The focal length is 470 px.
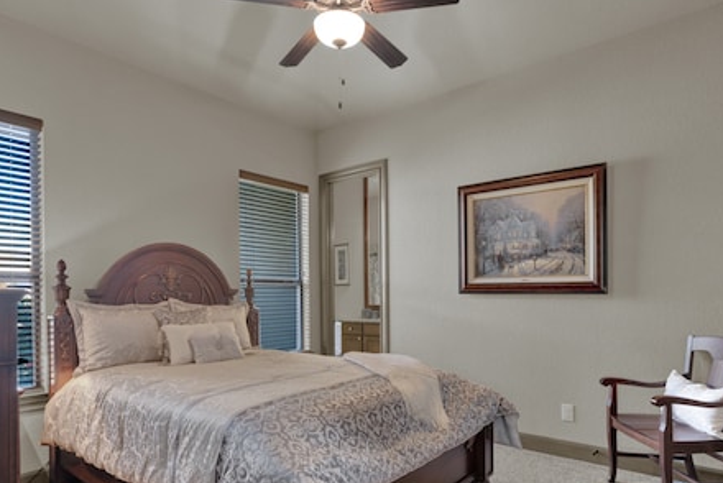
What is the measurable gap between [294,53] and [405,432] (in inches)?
85.9

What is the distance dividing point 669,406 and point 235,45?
139 inches

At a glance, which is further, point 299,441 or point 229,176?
point 229,176

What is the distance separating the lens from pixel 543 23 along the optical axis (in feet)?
10.6

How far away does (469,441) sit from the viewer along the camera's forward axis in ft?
8.63

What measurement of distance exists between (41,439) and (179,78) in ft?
9.36

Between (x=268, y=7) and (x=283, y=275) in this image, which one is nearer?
(x=268, y=7)

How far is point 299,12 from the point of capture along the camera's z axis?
10.2 feet

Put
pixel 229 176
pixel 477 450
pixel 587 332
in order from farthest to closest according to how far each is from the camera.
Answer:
pixel 229 176 > pixel 587 332 > pixel 477 450

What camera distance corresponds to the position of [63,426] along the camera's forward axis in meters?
2.68

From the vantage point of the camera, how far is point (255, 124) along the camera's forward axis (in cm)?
471

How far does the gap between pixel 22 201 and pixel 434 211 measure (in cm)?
311

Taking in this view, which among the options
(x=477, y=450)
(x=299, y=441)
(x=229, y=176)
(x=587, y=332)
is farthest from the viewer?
(x=229, y=176)

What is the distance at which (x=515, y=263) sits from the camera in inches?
148

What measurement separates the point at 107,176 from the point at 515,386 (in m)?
3.53

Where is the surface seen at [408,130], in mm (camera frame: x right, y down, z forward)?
(442, -1026, 4536)

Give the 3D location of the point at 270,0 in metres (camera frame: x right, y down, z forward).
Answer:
(-0.44, -1.14, 2.38)

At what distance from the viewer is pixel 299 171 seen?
511 centimetres

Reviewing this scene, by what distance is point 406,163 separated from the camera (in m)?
4.52

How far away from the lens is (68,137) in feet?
11.0

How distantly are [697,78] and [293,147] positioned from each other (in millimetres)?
3483

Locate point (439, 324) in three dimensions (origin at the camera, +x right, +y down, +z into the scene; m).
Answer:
(0.70, 0.76, 4.18)

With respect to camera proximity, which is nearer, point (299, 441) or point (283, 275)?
point (299, 441)
